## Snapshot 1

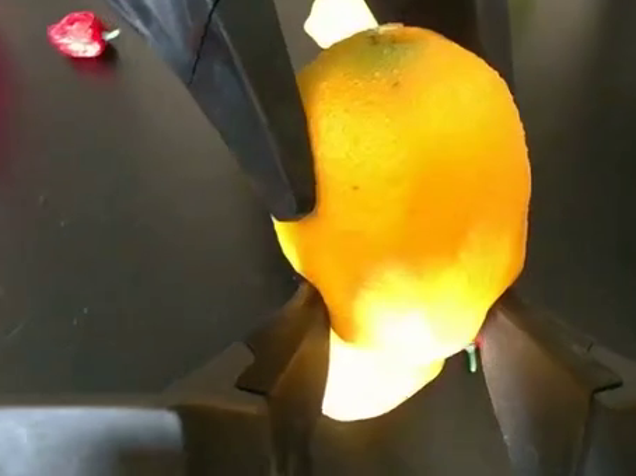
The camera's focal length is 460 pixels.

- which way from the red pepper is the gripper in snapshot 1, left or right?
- right
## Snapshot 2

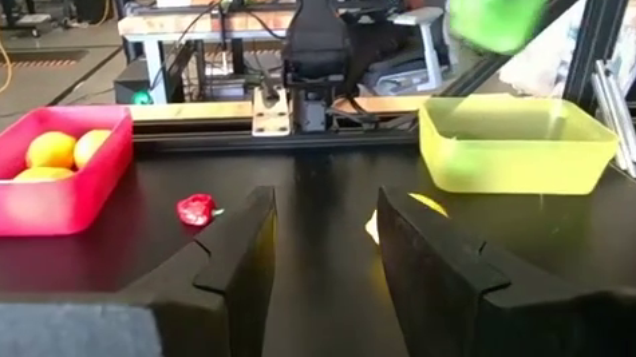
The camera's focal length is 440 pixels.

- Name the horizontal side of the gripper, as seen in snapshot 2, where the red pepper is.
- left
